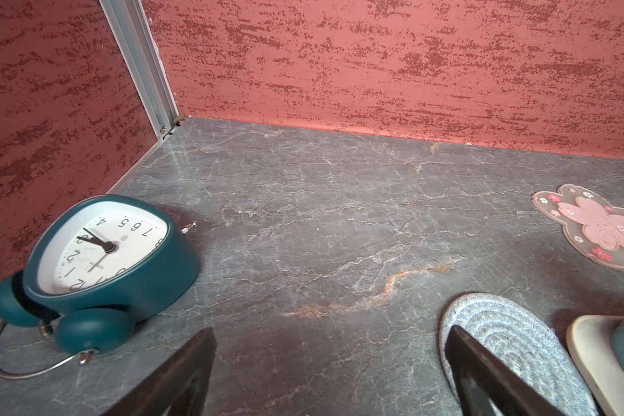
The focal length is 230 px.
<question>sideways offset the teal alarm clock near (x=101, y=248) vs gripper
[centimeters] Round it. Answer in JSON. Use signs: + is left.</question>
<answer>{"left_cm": 16}</answer>
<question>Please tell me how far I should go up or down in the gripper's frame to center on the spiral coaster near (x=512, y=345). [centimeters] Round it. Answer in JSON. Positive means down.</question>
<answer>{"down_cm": 9}</answer>
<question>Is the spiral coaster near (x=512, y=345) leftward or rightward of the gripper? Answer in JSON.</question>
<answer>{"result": "right"}</answer>
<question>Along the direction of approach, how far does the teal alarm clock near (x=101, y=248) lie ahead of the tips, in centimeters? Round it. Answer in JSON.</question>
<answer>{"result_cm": 7}</answer>
